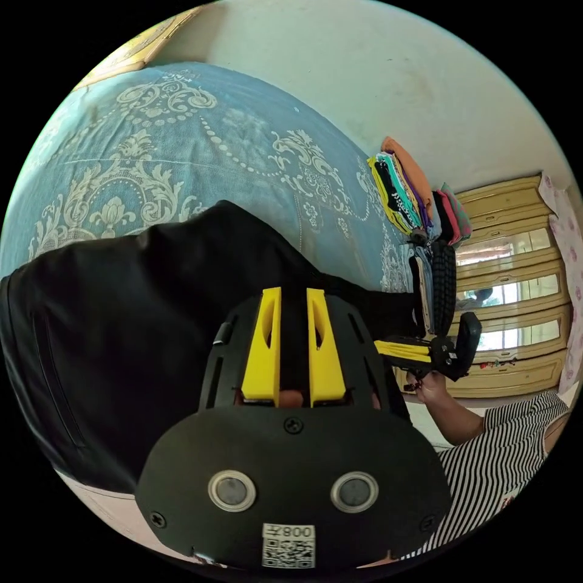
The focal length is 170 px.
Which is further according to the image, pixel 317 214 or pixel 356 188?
pixel 356 188

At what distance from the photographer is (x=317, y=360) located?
75 mm

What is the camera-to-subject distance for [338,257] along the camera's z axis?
37.0cm

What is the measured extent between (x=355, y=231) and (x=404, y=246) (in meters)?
0.419

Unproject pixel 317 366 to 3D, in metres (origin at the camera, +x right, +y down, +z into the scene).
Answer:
(0.010, 0.031, 0.072)

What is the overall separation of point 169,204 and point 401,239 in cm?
96.5

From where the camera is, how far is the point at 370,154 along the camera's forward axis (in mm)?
695

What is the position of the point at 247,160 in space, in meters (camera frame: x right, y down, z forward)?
(-0.087, -0.254, 0.249)

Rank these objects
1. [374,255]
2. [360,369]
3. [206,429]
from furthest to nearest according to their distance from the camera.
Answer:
1. [374,255]
2. [360,369]
3. [206,429]

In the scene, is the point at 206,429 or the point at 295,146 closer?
the point at 206,429

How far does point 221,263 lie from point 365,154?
1011mm

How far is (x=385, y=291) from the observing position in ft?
1.685

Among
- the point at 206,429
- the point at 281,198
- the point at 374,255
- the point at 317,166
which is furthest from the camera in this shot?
the point at 374,255

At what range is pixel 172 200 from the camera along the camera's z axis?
6.73 inches

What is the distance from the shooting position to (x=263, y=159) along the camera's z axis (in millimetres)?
273

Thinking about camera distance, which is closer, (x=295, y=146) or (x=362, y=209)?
(x=295, y=146)

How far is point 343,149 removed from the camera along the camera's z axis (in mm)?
517

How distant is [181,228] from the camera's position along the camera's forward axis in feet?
0.509

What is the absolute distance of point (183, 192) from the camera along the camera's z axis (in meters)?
0.180

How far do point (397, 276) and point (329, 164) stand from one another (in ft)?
1.600

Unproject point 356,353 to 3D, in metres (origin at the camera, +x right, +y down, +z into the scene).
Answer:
(0.030, 0.027, 0.077)

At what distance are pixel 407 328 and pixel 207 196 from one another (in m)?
0.722

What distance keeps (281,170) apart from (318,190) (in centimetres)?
10.9
